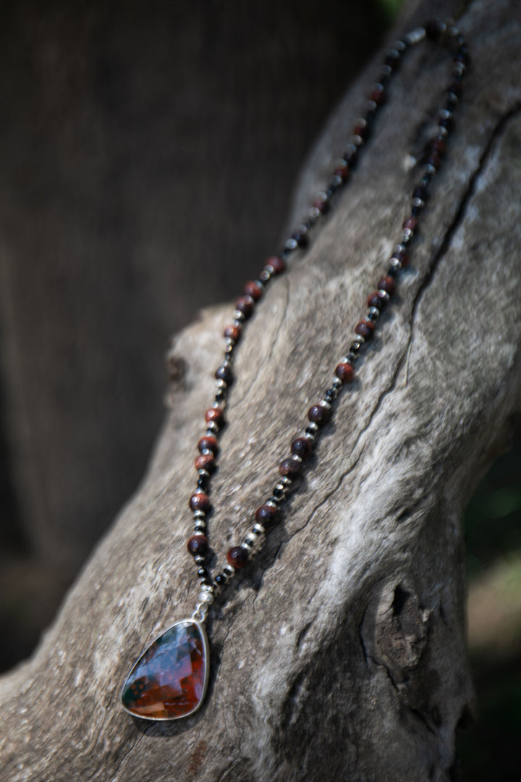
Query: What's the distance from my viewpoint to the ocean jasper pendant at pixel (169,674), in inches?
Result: 10.5 in.
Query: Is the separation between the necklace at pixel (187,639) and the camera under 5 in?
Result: No.
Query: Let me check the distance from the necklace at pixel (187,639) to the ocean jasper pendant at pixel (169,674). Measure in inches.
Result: 0.5 in.
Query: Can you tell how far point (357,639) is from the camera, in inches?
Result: 10.6 in.
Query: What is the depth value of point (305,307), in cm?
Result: 31.1 cm.
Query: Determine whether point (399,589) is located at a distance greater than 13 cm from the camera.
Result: Yes.
